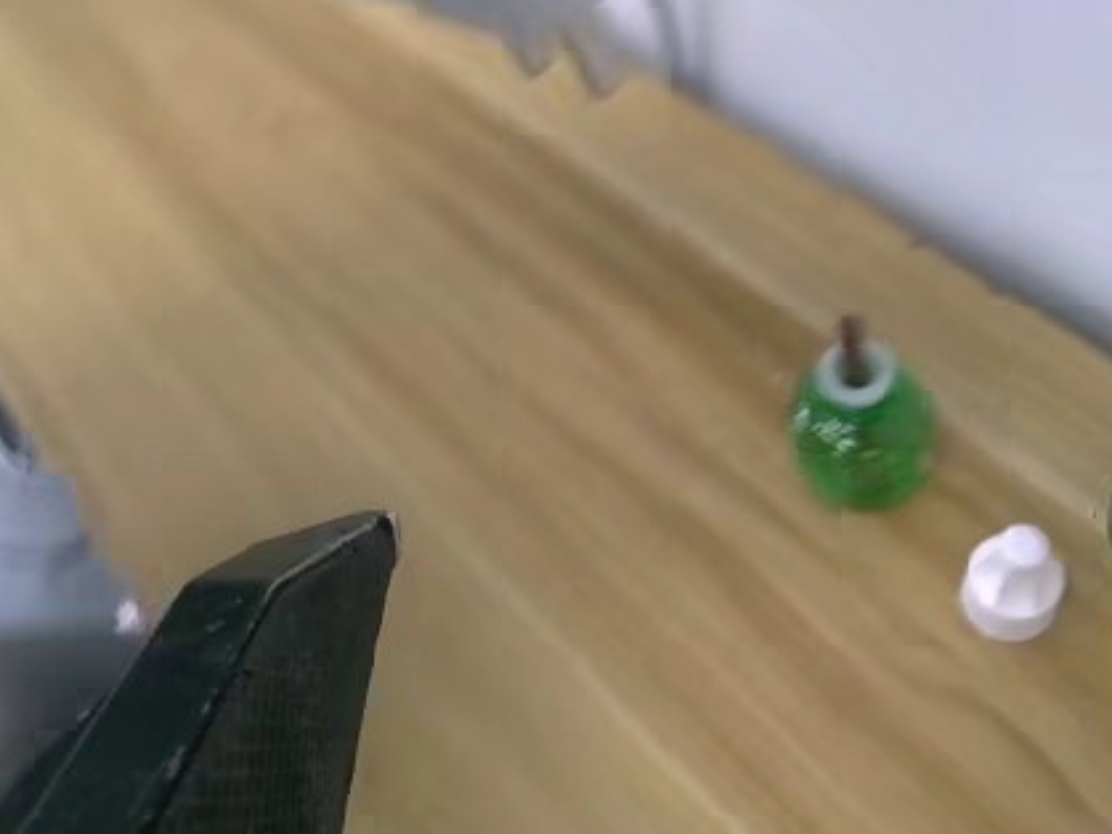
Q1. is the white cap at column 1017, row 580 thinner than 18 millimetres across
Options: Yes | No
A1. No

